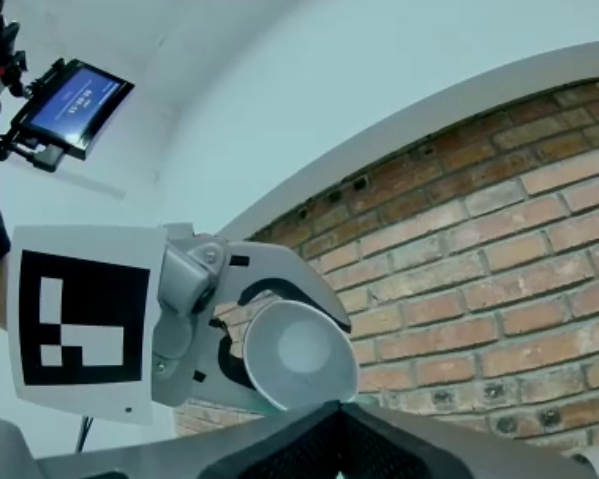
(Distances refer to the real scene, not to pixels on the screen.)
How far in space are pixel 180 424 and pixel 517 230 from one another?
58.44 inches

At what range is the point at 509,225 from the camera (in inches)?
13.44

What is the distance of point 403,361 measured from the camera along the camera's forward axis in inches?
15.44

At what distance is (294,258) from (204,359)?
0.087 metres

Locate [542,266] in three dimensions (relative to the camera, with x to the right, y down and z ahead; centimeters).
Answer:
(40.6, 2.7, 28.0)

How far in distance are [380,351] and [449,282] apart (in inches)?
7.76

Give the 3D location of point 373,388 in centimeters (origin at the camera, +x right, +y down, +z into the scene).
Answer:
(14.6, 30.0, 40.9)

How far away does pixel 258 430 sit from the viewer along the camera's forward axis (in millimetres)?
70

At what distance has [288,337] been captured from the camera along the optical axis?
0.155m

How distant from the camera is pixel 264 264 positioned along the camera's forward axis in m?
0.154

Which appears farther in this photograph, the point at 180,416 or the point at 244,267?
the point at 180,416

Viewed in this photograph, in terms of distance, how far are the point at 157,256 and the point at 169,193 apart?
1.424 m

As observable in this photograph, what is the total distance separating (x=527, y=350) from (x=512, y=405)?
98 mm

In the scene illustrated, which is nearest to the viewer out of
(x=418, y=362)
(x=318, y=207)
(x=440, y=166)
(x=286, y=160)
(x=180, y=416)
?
(x=418, y=362)

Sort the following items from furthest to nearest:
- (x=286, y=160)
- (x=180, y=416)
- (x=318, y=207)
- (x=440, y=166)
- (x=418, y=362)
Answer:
(x=180, y=416) > (x=318, y=207) > (x=286, y=160) > (x=440, y=166) > (x=418, y=362)

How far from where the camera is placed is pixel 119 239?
8.8 cm

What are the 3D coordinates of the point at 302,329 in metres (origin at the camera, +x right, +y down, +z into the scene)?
(0.001, 0.060, 0.153)

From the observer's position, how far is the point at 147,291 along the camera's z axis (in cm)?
9.4

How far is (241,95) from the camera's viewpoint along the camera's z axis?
42.15 inches

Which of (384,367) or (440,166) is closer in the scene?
(384,367)

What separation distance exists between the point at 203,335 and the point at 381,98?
1.761 feet

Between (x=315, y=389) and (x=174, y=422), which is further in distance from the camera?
(x=174, y=422)

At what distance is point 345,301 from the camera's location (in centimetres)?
52.7
